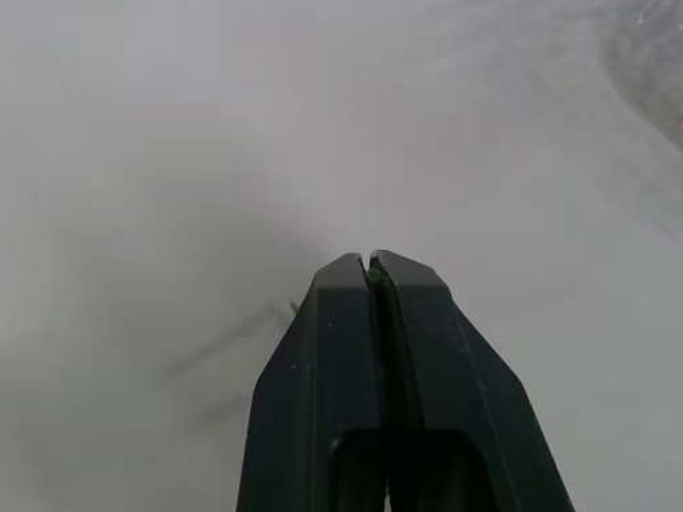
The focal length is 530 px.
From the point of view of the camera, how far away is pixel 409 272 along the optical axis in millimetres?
81

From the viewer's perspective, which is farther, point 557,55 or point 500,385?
point 557,55

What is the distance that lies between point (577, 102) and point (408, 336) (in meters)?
0.207

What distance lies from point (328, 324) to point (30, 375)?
7.3cm

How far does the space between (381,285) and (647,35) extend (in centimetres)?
28.0

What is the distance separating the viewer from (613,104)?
0.794ft

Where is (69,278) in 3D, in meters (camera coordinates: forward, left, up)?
(0.118, 0.062, -0.005)

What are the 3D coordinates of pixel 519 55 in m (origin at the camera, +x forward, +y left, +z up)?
(0.239, -0.081, 0.092)

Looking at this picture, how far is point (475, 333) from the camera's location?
0.071 meters

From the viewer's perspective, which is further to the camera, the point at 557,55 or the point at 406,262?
the point at 557,55

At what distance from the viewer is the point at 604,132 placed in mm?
228

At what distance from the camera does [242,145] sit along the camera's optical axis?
15.6 centimetres

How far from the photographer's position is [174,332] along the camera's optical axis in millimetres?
119

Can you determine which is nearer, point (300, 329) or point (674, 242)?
point (300, 329)

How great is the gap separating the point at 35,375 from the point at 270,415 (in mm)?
69

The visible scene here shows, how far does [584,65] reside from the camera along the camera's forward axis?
0.252 meters

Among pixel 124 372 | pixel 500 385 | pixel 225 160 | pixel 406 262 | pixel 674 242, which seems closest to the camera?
pixel 500 385

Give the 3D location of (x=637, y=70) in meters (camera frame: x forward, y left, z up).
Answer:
(0.258, -0.145, 0.091)

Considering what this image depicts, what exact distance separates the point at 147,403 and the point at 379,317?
2.34 inches

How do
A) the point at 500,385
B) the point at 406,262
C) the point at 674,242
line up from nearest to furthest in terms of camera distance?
the point at 500,385 < the point at 406,262 < the point at 674,242

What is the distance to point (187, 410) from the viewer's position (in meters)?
0.110

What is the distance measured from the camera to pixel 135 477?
0.096 metres

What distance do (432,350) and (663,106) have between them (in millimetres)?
242
